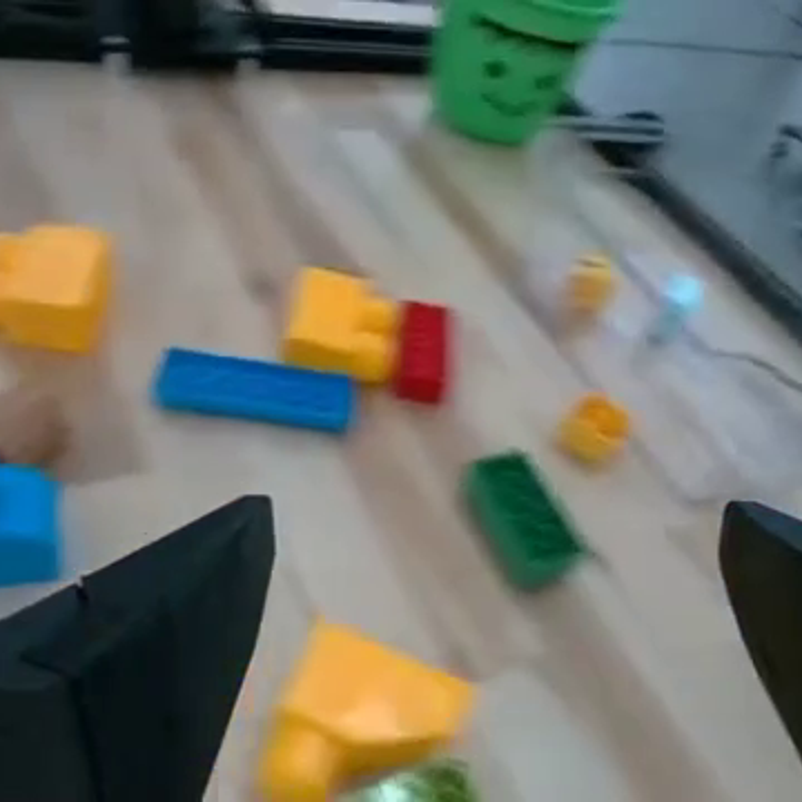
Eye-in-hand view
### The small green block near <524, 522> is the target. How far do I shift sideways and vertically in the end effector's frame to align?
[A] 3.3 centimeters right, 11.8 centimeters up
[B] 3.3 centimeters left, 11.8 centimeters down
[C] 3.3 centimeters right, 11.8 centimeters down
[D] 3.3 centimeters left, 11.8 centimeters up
C

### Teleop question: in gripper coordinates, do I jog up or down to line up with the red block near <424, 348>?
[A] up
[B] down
B

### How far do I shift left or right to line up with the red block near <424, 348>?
1.6 centimeters left.

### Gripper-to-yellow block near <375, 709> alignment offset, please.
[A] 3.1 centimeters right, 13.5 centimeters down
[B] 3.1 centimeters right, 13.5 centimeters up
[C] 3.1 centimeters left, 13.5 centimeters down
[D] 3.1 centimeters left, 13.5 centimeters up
C

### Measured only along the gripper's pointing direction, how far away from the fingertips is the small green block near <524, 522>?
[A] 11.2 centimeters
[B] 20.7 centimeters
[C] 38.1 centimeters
B

